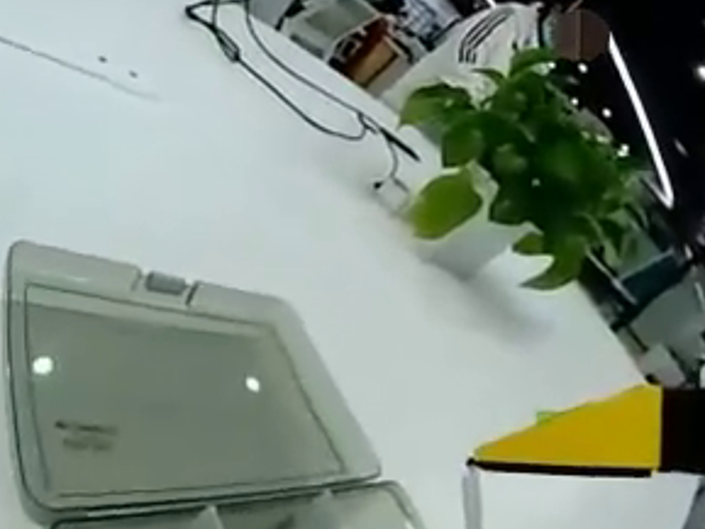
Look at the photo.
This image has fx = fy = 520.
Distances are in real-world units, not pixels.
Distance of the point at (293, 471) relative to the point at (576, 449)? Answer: 13.7 centimeters
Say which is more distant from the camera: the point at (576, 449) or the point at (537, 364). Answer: the point at (537, 364)
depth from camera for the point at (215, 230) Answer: 35.4 centimeters
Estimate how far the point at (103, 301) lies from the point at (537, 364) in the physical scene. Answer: 61.4 centimeters
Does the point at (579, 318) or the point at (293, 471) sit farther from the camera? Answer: the point at (579, 318)
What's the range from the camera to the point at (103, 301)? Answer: 20.4 centimeters
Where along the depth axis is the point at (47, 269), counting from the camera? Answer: 18.7 centimeters
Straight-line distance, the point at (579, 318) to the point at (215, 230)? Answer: 114.5 centimeters
